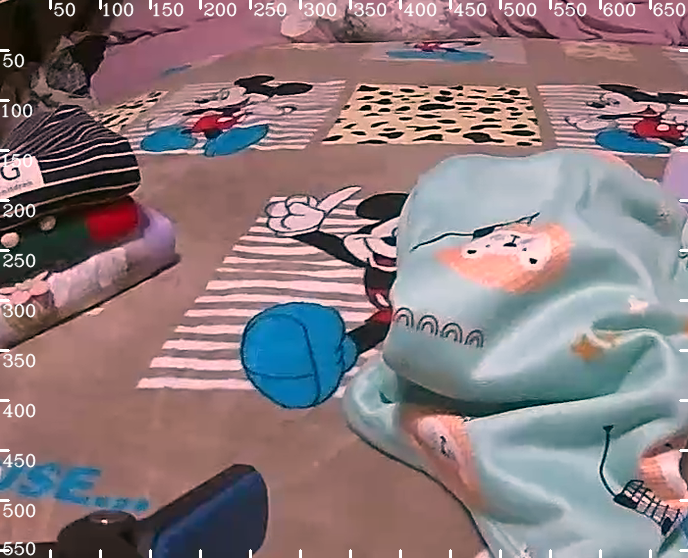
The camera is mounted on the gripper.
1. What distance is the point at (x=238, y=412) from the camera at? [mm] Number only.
438
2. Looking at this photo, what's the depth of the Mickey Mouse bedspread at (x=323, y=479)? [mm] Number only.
382
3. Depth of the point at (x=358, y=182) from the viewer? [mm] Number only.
768
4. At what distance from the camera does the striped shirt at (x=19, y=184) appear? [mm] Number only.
505
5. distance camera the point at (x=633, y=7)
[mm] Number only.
1414
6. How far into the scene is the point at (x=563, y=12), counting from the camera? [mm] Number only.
1418
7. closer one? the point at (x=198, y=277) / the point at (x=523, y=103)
point at (x=198, y=277)
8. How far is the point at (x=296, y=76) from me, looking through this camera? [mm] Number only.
1215
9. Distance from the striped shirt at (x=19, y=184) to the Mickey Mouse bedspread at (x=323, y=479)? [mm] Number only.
316
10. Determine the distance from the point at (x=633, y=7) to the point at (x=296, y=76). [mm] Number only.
763
